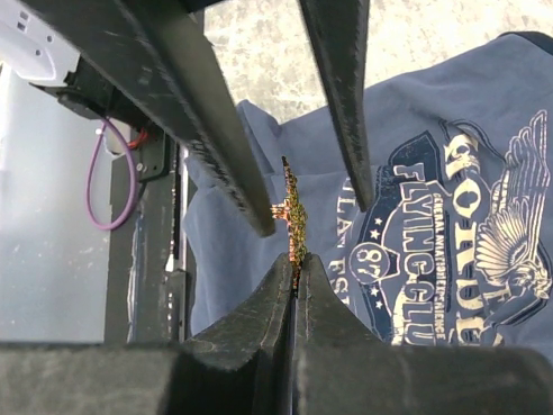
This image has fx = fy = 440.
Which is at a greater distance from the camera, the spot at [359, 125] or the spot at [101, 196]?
the spot at [101, 196]

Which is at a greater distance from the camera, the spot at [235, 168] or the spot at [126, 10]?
the spot at [235, 168]

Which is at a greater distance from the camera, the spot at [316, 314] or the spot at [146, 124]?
the spot at [146, 124]

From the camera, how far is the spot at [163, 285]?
526 millimetres

